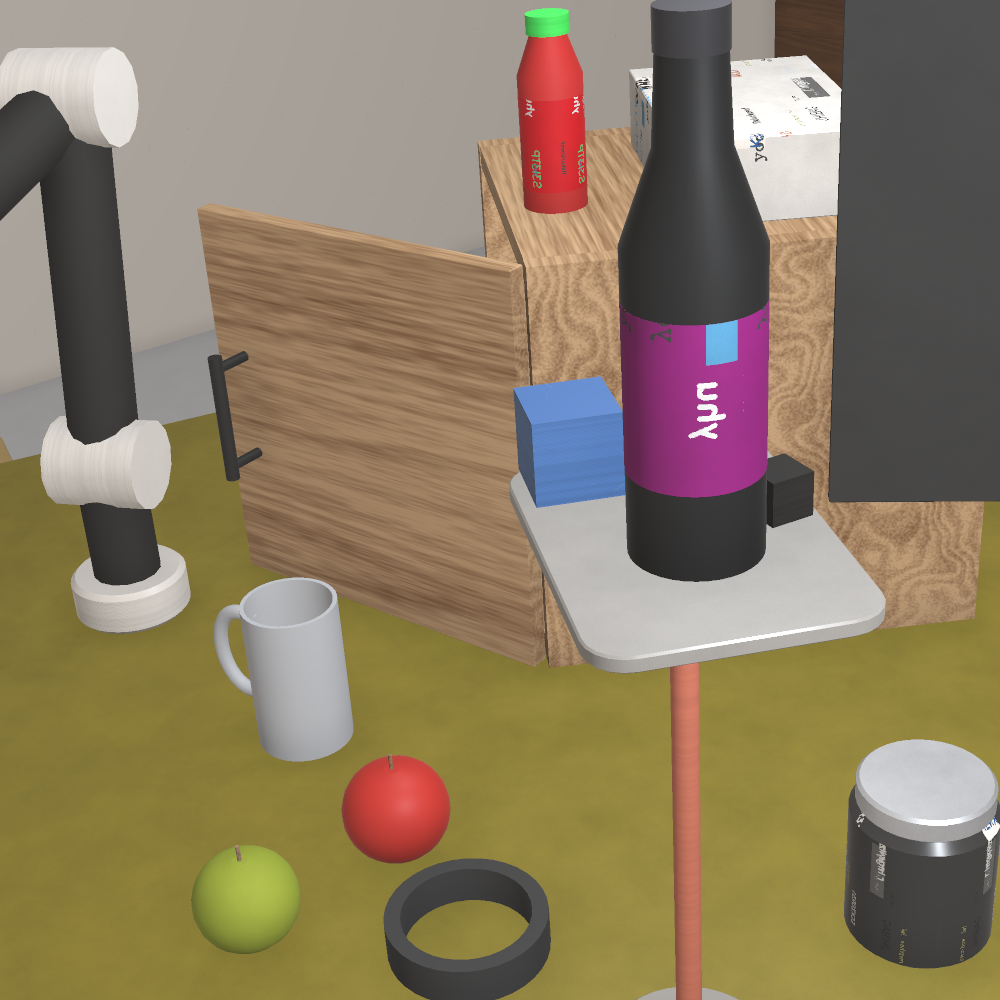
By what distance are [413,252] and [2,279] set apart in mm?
2921

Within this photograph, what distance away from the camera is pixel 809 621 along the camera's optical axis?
662 millimetres

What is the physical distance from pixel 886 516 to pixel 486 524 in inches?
11.26

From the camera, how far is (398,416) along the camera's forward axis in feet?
3.90

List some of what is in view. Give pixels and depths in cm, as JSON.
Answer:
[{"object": "bottle", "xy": [694, 318], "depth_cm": 64.0}]

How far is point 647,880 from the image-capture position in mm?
1001

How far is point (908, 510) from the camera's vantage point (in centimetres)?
118.6

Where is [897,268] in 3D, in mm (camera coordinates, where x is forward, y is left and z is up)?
(1062, -254, 148)

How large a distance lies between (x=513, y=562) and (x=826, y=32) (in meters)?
4.05

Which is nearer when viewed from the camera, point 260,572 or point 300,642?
point 300,642

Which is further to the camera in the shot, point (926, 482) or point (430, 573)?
point (430, 573)

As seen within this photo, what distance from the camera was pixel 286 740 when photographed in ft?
3.69

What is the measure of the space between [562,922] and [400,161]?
3.58 m

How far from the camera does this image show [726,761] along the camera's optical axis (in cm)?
110.0

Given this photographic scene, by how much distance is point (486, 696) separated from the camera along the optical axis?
3.888 ft

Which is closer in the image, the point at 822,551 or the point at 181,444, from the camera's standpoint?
the point at 822,551

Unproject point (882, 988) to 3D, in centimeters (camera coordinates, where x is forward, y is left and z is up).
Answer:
(91.1, -21.0, -26.8)

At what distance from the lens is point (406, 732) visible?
115.2cm
